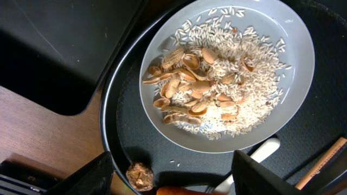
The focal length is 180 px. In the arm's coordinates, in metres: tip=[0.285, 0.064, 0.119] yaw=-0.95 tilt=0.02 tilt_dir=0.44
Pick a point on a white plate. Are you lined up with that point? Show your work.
White plate: at (292, 71)
Where the gripper would land: (173, 86)
Error right in the picture ~ 0.136 m
Error up in the picture ~ 0.016 m
Picture right, in the arm's axes = (cos(yaw), sin(yaw)) = (cos(-0.95), sin(-0.95)) = (0.582, -0.813)
Picture up, in the arm's axes = (-sin(yaw), cos(yaw)) = (0.813, 0.582)
Move = error right * picture right + error up * picture up = 0.136 * (0.582, -0.813) + 0.016 * (0.813, 0.582) = (0.092, -0.101) m
New position = tip + move = (0.285, 0.064) + (0.092, -0.101) = (0.377, -0.037) m
Distance to move = sqrt(0.092**2 + (-0.101)**2) = 0.137 m
Lined up (within 0.02 m)? 0.137 >= 0.02, so no
